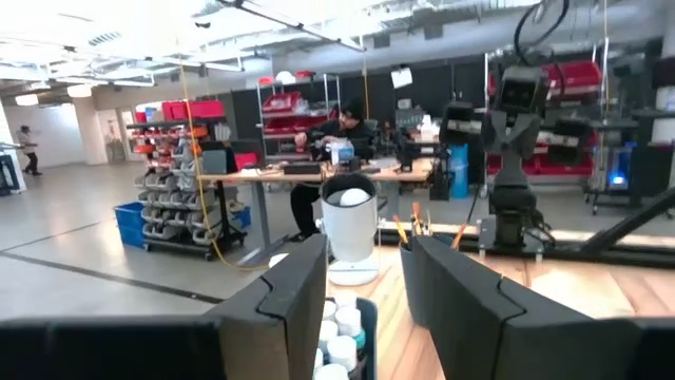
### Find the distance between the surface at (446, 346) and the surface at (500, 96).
0.49 m

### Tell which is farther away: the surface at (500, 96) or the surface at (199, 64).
the surface at (199, 64)

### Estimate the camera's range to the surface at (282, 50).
5.25 m

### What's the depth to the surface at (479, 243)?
0.74 m

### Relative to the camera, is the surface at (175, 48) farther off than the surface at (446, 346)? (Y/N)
Y

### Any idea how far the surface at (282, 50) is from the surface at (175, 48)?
1.57 m

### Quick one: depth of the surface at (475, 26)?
4.42 m

